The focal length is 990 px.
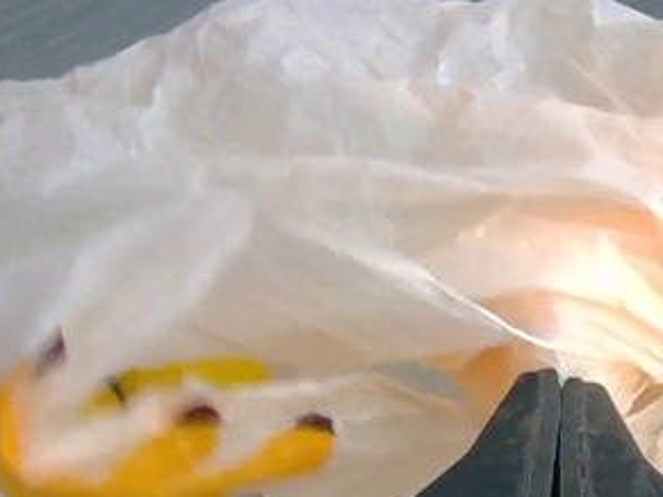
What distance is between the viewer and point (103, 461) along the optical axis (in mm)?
176

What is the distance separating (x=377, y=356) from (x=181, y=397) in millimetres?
34

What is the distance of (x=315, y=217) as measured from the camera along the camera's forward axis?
0.172m

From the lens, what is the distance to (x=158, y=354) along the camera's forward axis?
0.177 meters

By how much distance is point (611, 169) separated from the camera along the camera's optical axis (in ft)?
0.514

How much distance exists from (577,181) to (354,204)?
0.038 m

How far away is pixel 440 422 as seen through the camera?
0.537 feet

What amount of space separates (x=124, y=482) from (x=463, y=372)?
5.9cm

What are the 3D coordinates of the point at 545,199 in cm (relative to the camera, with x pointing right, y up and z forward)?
(3.5, 0.8, 15.8)

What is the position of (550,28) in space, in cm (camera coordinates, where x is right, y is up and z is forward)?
(4.0, 4.0, 17.7)

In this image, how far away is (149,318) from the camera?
178 millimetres

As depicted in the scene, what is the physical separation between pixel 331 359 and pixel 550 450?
6.6cm

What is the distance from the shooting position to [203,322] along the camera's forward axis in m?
0.175

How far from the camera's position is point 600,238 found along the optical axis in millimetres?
157

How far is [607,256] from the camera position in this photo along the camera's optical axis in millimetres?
157

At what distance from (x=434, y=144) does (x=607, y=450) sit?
7.9 cm

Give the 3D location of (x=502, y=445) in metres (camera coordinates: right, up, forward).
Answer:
(0.019, -0.022, 0.109)
